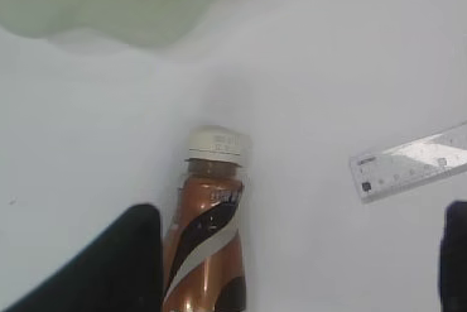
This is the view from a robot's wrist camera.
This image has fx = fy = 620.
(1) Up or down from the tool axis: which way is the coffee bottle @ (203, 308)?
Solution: down
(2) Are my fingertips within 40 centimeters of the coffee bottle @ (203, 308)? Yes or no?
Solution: yes
